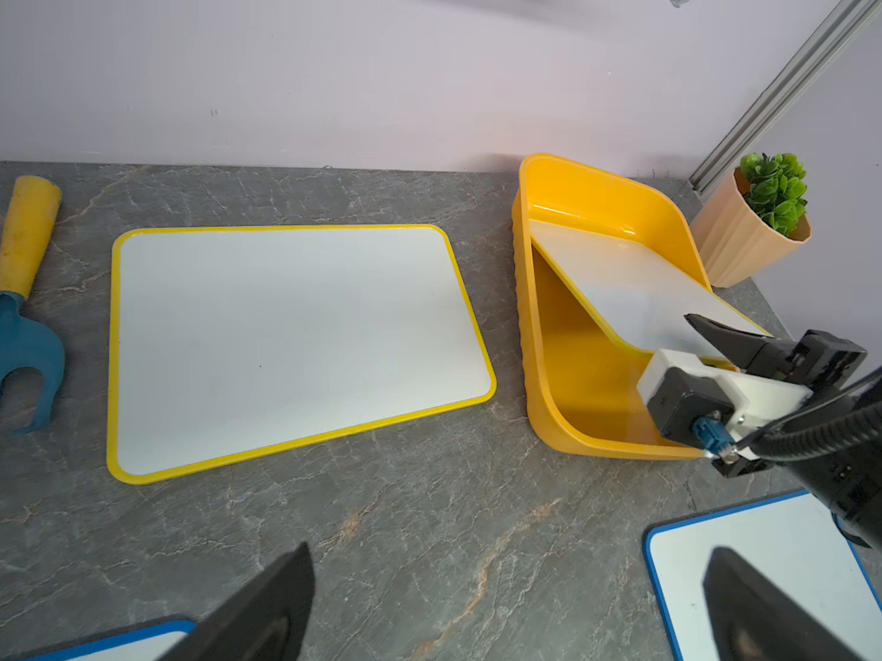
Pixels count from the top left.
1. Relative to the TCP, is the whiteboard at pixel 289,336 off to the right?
No
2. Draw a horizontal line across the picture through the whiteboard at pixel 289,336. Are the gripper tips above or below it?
Below
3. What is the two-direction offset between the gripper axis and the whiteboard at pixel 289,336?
18.4 cm to the left, then 6.3 cm down
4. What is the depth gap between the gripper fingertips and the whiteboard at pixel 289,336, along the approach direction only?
25.7 cm
